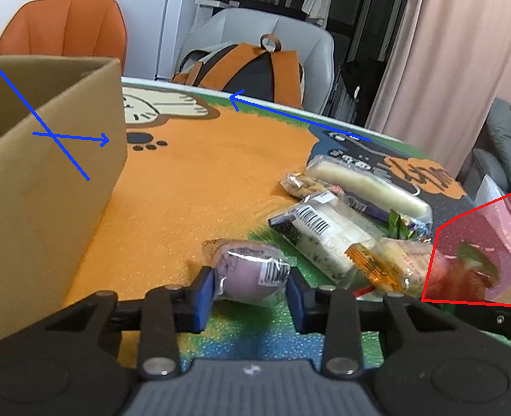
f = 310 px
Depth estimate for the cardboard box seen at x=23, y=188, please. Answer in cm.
roughly 8.6 cm

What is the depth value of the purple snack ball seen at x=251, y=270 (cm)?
roughly 14.4 cm

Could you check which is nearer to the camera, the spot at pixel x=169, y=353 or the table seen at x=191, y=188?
the spot at pixel x=169, y=353

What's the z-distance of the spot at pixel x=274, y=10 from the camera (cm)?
roughly 272.3 cm

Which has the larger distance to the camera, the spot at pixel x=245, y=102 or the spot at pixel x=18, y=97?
the spot at pixel x=245, y=102

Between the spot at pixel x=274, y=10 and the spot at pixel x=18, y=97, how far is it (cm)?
roughly 320.2 cm

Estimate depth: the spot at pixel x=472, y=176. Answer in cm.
roughly 167.1 cm

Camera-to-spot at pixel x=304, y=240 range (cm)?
roughly 21.2 cm

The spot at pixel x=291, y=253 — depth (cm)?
roughly 22.0 cm

